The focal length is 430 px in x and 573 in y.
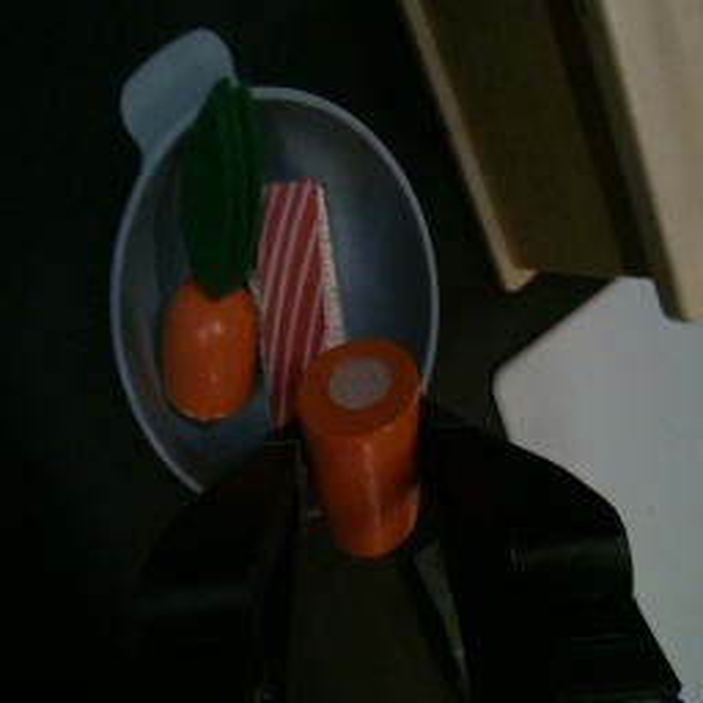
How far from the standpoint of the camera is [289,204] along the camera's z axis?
181mm

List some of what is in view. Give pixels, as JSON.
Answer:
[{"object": "pink-and-white striped slice", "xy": [292, 262]}, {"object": "bowl", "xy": [383, 193]}]

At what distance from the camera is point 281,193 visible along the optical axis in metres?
0.181

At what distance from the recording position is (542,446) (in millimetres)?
244
